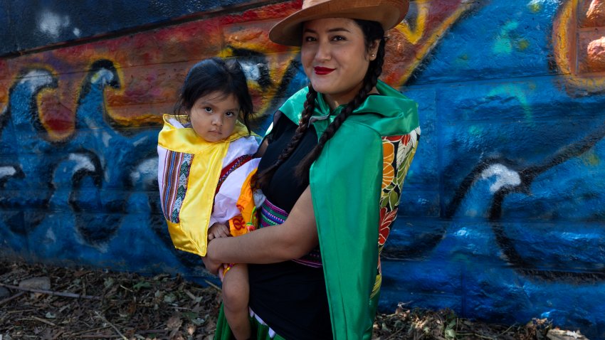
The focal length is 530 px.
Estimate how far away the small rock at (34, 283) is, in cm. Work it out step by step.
Edges: (19, 283), (50, 283)
True size: about 27.6 cm
Size in the image = 50 - 19 = 31 px
Distance = focal length * true size / size in the image = 530 * 27.6 / 31 = 471.9 cm
